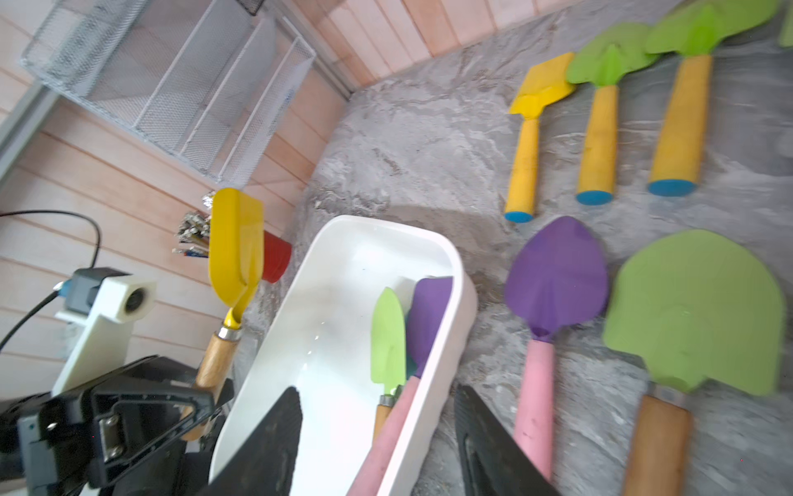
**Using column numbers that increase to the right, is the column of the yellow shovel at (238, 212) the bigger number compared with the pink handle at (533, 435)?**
no

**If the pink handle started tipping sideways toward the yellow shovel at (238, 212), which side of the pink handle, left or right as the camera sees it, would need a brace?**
left

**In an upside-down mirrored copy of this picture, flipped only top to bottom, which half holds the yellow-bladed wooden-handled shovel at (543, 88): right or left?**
right

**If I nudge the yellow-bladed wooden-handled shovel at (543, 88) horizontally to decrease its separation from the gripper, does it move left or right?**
left

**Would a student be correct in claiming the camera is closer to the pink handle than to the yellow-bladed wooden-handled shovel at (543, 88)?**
yes

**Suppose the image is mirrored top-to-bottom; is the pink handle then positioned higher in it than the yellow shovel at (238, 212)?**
yes

